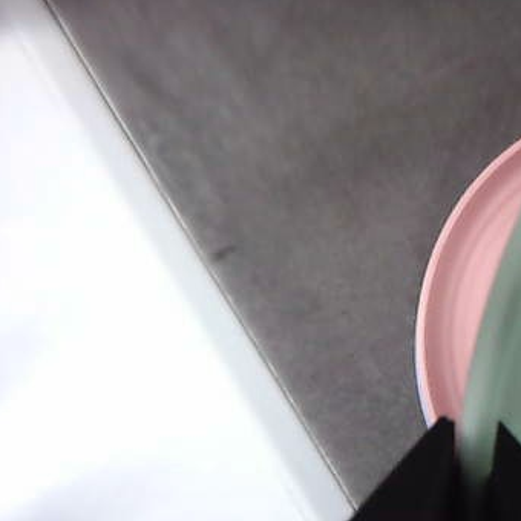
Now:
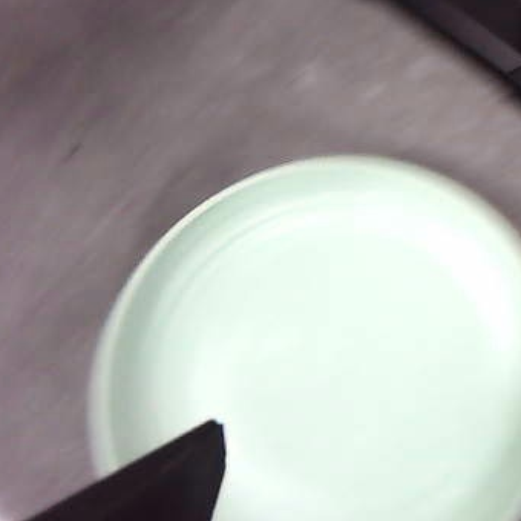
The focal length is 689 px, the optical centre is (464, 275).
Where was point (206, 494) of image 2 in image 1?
on the gripper
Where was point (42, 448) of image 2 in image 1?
[304, 272]
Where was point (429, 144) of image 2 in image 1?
out of view
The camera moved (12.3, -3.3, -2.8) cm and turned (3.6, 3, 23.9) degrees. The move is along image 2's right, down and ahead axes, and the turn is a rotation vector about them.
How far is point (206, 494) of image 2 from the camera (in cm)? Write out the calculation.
Same point in image 1: it moves with the camera, so can't triangulate
Depth ≈ 11.4 cm
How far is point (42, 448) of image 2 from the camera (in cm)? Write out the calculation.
Same point in image 1: (304, 272)
Lens distortion: small
Without the rotation = (304, 272) rotated by (-3.6, -3, -23.9) degrees = (287, 388)
Parallax in x = 287 - 42 = 245 px
Pixels from centre = 287 - 464 = -177 px
Depth = (focal length × move right - pixels from centre × move ahead) / parallax = (689 × 12.3 - (-177) × (-2.8)) / 245 = (8474.7 - 495.6) / 245 = 7979.1 / 245 = 32.6 cm
